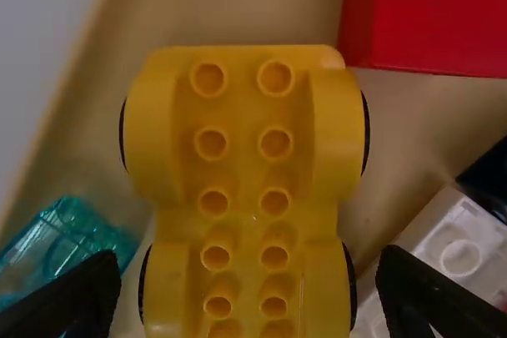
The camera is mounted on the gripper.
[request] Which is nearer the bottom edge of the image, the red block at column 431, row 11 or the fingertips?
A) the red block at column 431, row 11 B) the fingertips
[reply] B)
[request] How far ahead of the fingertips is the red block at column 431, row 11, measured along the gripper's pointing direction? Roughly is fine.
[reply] 9mm
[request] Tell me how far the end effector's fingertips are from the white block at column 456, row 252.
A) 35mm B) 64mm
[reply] B)
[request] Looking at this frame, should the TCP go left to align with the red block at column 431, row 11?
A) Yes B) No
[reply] B)
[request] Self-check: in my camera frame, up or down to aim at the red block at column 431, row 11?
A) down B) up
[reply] B)
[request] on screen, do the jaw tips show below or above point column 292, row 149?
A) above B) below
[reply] B)
